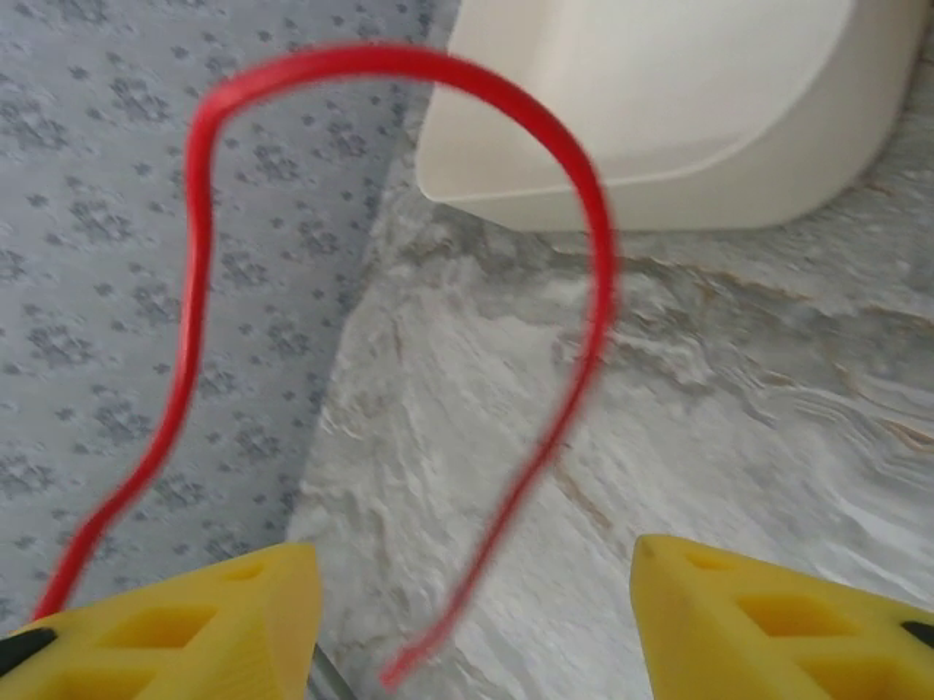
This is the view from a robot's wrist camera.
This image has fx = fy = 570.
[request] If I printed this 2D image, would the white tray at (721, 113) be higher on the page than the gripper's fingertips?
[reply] Yes.
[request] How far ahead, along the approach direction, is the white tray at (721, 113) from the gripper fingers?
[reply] Close to 0.237 meters.
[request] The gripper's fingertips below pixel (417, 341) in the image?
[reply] Yes.
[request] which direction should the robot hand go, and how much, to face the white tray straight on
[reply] It needs 0.126 meters to the right and 0.059 meters up.
